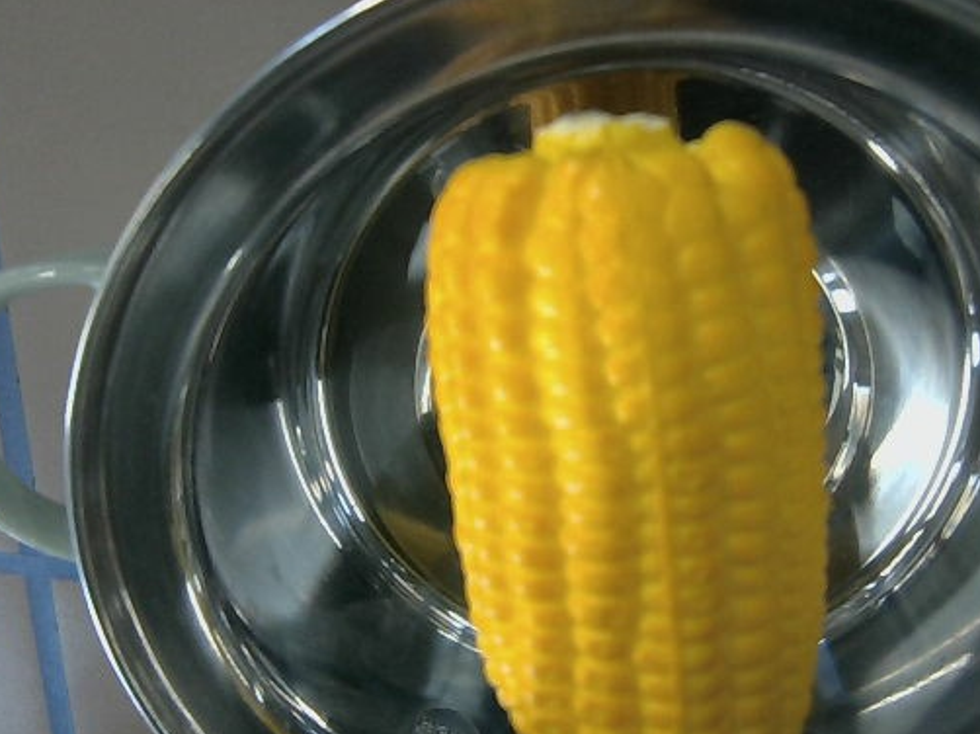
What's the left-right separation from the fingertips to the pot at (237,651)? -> 9.1 centimetres to the left
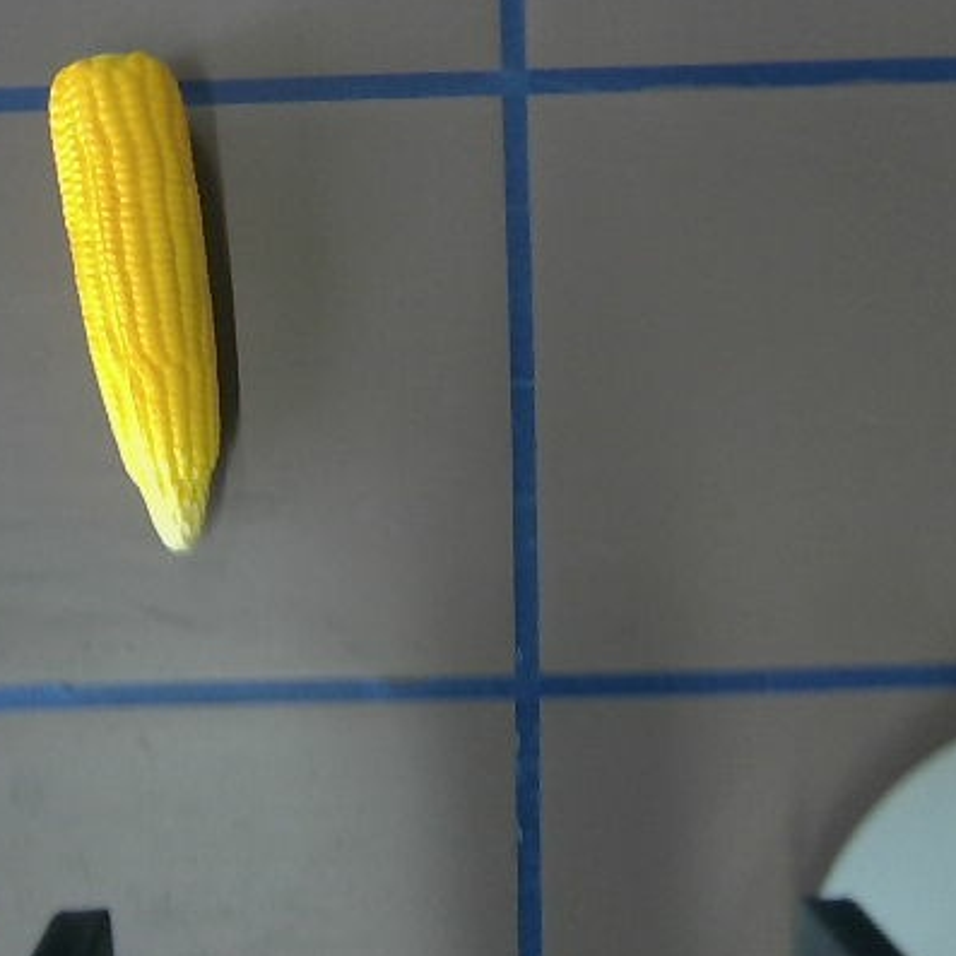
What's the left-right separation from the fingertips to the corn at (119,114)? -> 9.8 centimetres to the left
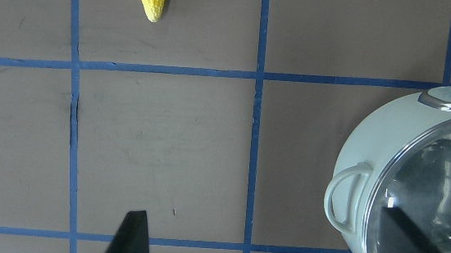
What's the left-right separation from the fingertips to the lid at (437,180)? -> 24.0 centimetres to the right
